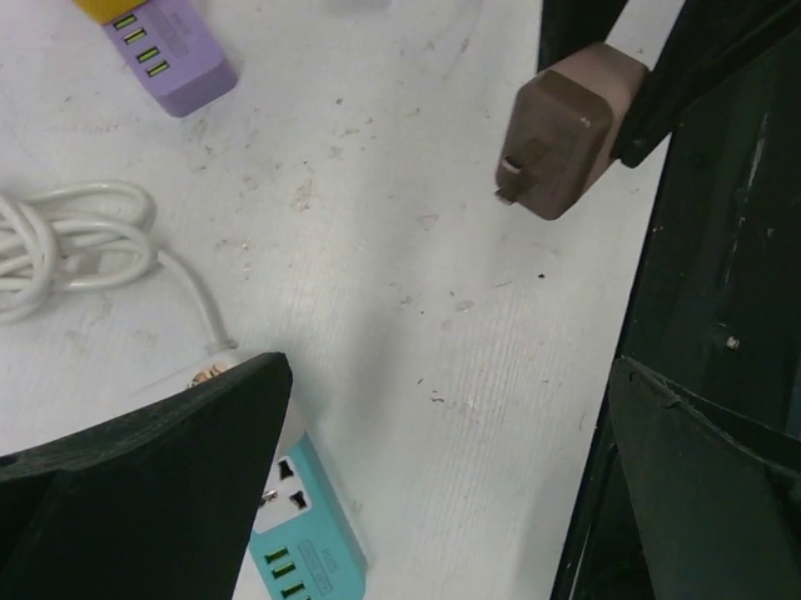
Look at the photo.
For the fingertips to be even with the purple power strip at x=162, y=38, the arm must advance 22.5 cm.
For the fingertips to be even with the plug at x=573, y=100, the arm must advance 6.0 cm.
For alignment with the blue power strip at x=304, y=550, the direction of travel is left.
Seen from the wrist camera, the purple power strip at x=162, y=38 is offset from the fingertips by 16.9 cm left.
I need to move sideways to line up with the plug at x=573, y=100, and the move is 3.5 cm right.
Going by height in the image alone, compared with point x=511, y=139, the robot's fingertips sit lower.
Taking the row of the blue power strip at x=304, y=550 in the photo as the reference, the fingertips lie above it.
